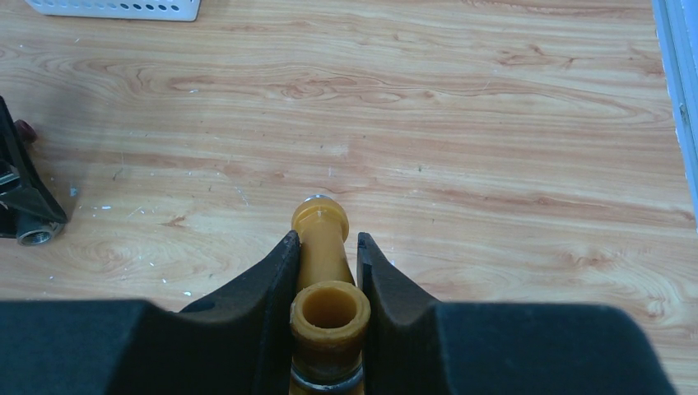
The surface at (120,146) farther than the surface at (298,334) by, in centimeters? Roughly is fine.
28
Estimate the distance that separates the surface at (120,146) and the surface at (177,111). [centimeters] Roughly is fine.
7
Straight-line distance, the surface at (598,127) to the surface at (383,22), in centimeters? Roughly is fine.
26
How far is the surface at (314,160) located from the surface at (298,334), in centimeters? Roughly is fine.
28
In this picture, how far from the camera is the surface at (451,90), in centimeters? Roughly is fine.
39
